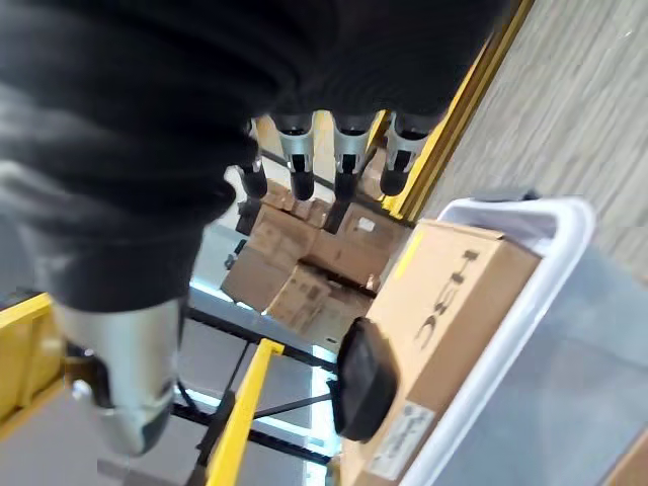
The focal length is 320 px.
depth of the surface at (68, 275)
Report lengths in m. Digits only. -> 0.08
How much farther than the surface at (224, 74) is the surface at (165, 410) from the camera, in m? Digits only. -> 0.10
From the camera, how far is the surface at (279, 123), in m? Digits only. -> 0.18
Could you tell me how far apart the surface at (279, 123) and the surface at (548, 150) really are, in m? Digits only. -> 1.23
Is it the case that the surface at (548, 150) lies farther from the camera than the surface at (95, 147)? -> Yes.
